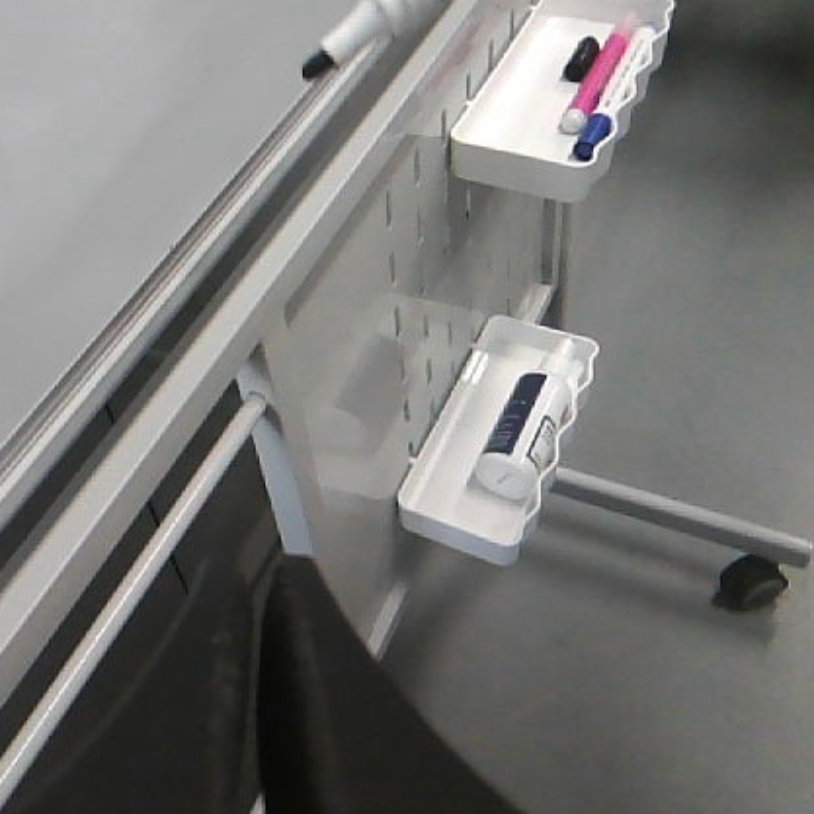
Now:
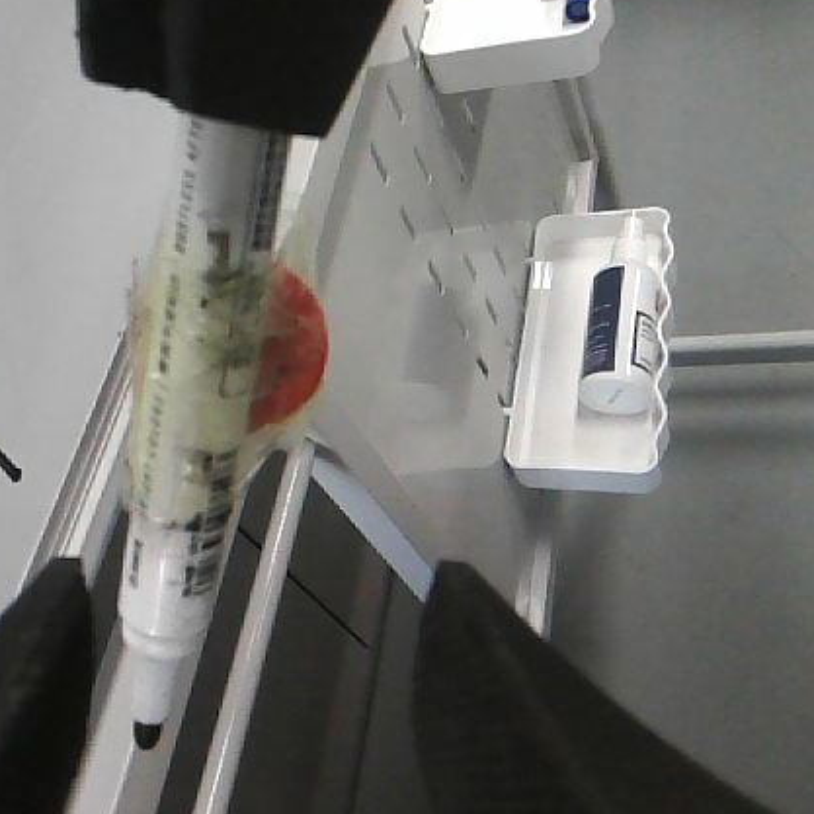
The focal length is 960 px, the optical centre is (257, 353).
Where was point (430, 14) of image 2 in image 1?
[467, 109]
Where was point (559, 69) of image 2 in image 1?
[551, 190]
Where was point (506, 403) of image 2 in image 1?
[414, 453]
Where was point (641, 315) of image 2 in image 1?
[547, 419]
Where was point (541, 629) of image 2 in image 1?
[376, 652]
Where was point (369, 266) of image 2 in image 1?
[351, 288]
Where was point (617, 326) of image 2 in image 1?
[525, 422]
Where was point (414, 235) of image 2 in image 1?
[394, 280]
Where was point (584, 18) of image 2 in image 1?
[587, 158]
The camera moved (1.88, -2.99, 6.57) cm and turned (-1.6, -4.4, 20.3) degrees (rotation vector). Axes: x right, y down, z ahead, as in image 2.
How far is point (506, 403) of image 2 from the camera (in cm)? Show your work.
Same point in image 1: (414, 453)
Lens distortion: small
Without the rotation = (414, 453) rotated by (1.6, 4.4, -20.3) degrees = (510, 353)
Parallax in y = 353 - 403 = -50 px
Pixels from centre = 353 - 353 = 0 px
Depth = (focal length * move down - pixels from centre * move ahead) / parallax = (960 * (-2.99) - 0 * 6.57) / (-50) = (-2870.4 - 0) / (-50) = -2870.4 / (-50) = 57.4 cm
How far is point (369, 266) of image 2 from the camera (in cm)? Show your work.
Same point in image 1: (351, 288)
Lens distortion: small
Without the rotation = (351, 288) rotated by (1.6, 4.4, -20.3) degrees = (391, 219)
Parallax in y = 219 - 266 = -47 px
Pixels from centre = 219 - 353 = -134 px
Depth = (focal length * move down - pixels from centre * move ahead) / parallax = (960 * (-2.99) - (-134) * 6.57) / (-47) = (-2870.4 - (-880.38)) / (-47) = -1990.02 / (-47) = 42.3 cm
